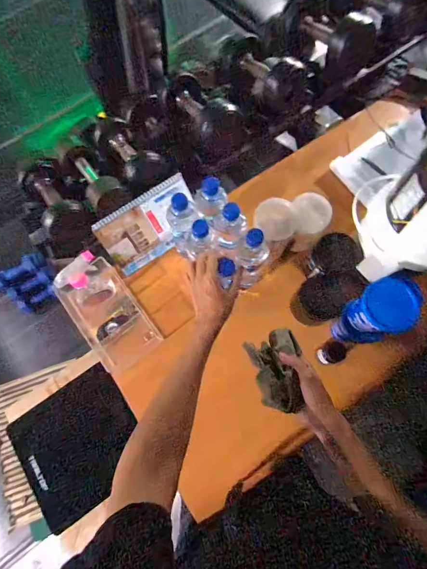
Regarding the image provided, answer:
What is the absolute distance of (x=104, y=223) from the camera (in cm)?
72.3

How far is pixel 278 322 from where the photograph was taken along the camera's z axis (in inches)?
30.12

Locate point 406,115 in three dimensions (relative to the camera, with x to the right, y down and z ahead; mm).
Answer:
(583, -512, 953)

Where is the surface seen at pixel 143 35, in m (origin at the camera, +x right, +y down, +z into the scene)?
(-0.229, -0.813, 1.027)

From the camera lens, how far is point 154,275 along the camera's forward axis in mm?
785

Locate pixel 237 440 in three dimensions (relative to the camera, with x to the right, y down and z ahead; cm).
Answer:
(5.2, 34.6, 69.0)

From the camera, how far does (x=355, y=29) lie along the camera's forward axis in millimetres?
907

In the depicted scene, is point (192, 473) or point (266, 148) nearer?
point (192, 473)

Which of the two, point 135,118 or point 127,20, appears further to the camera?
point 135,118

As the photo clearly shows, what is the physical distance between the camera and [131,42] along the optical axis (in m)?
1.058

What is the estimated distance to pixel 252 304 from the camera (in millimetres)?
760

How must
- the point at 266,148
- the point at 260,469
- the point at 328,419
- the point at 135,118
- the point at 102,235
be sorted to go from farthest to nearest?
the point at 135,118, the point at 266,148, the point at 102,235, the point at 260,469, the point at 328,419

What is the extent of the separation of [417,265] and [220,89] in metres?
0.745

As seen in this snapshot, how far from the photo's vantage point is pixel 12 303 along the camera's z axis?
1.580 metres

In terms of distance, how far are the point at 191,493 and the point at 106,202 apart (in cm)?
65.2

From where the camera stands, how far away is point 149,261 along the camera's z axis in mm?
803

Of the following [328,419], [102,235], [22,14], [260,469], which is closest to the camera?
[328,419]

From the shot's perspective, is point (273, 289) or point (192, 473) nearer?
point (192, 473)

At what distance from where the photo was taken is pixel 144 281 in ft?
2.544

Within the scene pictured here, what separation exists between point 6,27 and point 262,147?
197.6cm

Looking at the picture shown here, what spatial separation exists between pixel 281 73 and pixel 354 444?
90.3cm

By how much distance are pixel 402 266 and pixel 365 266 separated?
0.352ft

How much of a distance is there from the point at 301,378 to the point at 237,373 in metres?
0.257
